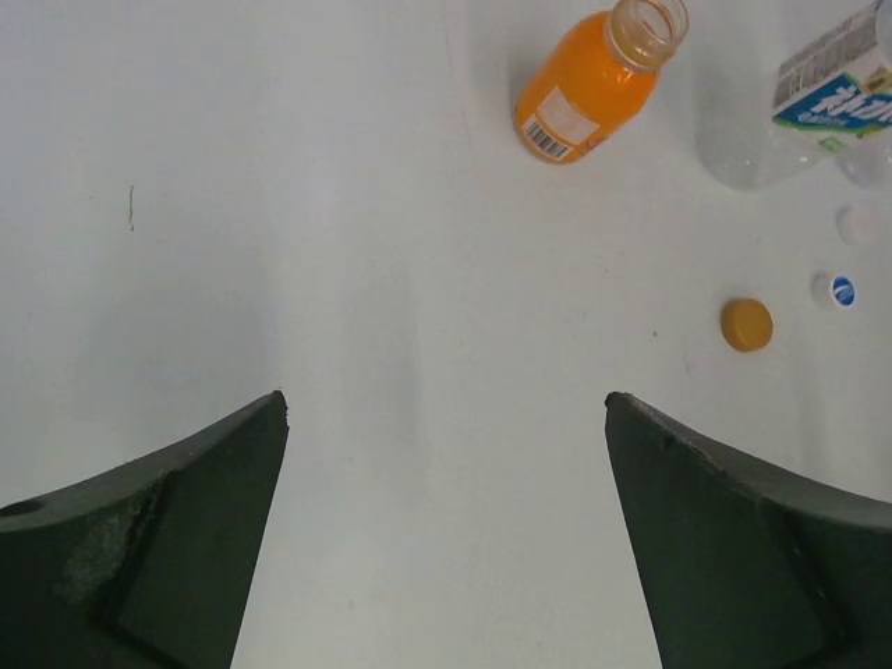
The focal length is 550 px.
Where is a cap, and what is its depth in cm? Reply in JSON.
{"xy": [747, 326], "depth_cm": 40.5}
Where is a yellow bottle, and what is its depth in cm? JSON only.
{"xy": [600, 75], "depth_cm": 30.3}
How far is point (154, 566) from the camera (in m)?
0.08
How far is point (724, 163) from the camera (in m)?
0.42
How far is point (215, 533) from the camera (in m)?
0.10
